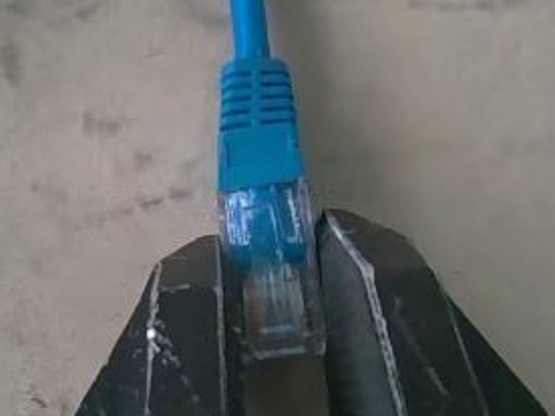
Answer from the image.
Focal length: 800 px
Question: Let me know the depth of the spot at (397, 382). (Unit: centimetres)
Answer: 6.8

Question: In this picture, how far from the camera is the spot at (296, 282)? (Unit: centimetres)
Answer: 9.8

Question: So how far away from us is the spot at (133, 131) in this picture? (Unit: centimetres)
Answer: 11.5

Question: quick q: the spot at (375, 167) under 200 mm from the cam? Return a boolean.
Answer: true

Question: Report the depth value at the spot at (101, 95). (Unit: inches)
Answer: 4.6

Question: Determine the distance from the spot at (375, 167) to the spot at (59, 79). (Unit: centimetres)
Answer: 4.9

